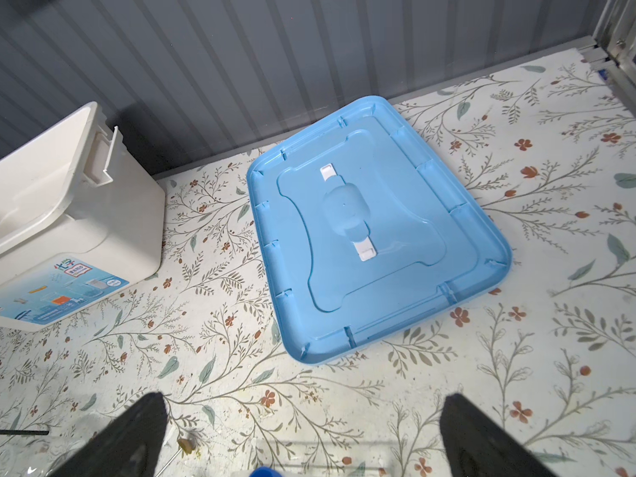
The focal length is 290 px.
The physical width of the blue lid at (382, 244) comes out to 25.0cm.
The blue label at (66, 284) lies at roughly 41.1cm from the camera.
The blue lid at (382, 244) lies at roughly 33.1cm from the camera.
